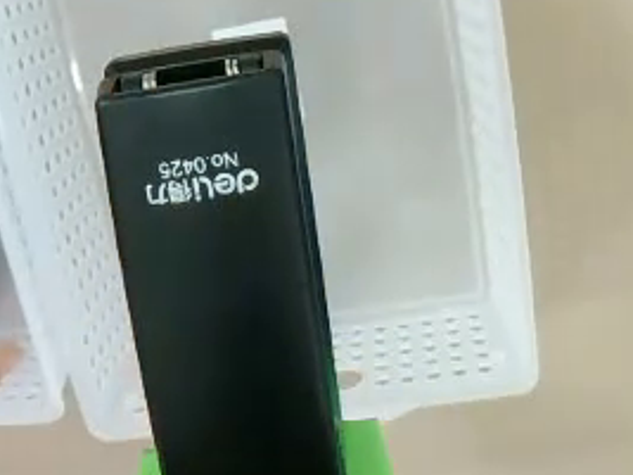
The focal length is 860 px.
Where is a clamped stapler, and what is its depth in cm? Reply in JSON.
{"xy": [224, 350], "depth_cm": 12.0}
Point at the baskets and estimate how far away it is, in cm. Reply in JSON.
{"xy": [432, 350], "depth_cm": 40.8}
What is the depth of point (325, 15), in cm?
39.1
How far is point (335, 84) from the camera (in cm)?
40.3
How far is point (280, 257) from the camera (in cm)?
11.7
